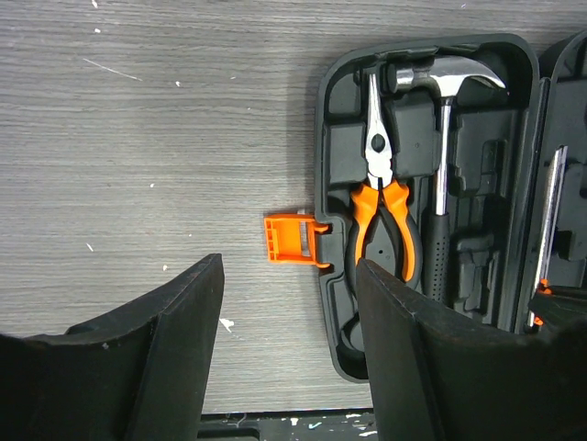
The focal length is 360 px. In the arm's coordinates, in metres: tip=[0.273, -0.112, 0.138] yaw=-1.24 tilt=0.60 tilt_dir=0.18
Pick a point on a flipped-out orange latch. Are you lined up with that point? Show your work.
Flipped-out orange latch: pixel (284, 229)
Going straight down, the gripper lands at: (272, 196)
Gap right in the picture: about 0.010 m
Gap up in the picture: about -0.024 m
Picture right, in the arm's axes = (cos(yaw), sin(yaw)) = (cos(-1.24), sin(-1.24)) = (0.325, -0.946)
Picture up, in the arm's axes = (-sin(yaw), cos(yaw)) = (0.946, 0.325)
Move = gap right * picture right + gap up * picture up = 0.010 * (0.325, -0.946) + (-0.024) * (0.946, 0.325) = (-0.019, -0.017) m
Goal = tip + move = (0.273, -0.112) + (-0.019, -0.017) = (0.254, -0.129) m
Distance to move = sqrt((-0.019)^2 + (-0.017)^2) = 0.025 m
Lined up (within 0.02 m)? 0.025 >= 0.02, so no
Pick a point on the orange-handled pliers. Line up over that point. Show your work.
Orange-handled pliers: pixel (378, 146)
Going straight down, the gripper lands at: (272, 196)
Gap right in the picture: about 0.071 m
Gap up in the picture: about 0.039 m
Picture right, in the arm's axes = (cos(yaw), sin(yaw)) = (cos(-1.24), sin(-1.24)) = (0.325, -0.946)
Picture up, in the arm's axes = (-sin(yaw), cos(yaw)) = (0.946, 0.325)
Move = gap right * picture right + gap up * picture up = 0.071 * (0.325, -0.946) + 0.039 * (0.946, 0.325) = (0.060, -0.054) m
Goal = tip + move = (0.273, -0.112) + (0.060, -0.054) = (0.333, -0.166) m
Distance to move = sqrt(0.060^2 + (-0.054)^2) = 0.081 m
Already lined up (within 0.02 m)? 0.081 >= 0.02, so no
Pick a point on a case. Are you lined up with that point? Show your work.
Case: pixel (508, 130)
Going straight down, the gripper lands at: (272, 196)
Gap right in the picture: about 0.157 m
Gap up in the picture: about 0.052 m
Picture right, in the arm's axes = (cos(yaw), sin(yaw)) = (cos(-1.24), sin(-1.24)) = (0.325, -0.946)
Picture up, in the arm's axes = (-sin(yaw), cos(yaw)) = (0.946, 0.325)
Move = gap right * picture right + gap up * picture up = 0.157 * (0.325, -0.946) + 0.052 * (0.946, 0.325) = (0.100, -0.132) m
Goal = tip + move = (0.273, -0.112) + (0.100, -0.132) = (0.373, -0.244) m
Distance to move = sqrt(0.100^2 + (-0.132)^2) = 0.166 m
Lined up (within 0.02 m)? 0.166 >= 0.02, so no
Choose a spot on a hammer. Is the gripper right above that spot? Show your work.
Hammer: pixel (443, 73)
Going straight down, the gripper lands at: (272, 196)
Gap right in the picture: about 0.107 m
Gap up in the picture: about 0.086 m
Picture right, in the arm's axes = (cos(yaw), sin(yaw)) = (cos(-1.24), sin(-1.24)) = (0.325, -0.946)
Picture up, in the arm's axes = (-sin(yaw), cos(yaw)) = (0.946, 0.325)
Move = gap right * picture right + gap up * picture up = 0.107 * (0.325, -0.946) + 0.086 * (0.946, 0.325) = (0.116, -0.073) m
Goal = tip + move = (0.273, -0.112) + (0.116, -0.073) = (0.389, -0.185) m
Distance to move = sqrt(0.116^2 + (-0.073)^2) = 0.137 m
Lined up (within 0.02 m)? 0.137 >= 0.02, so no
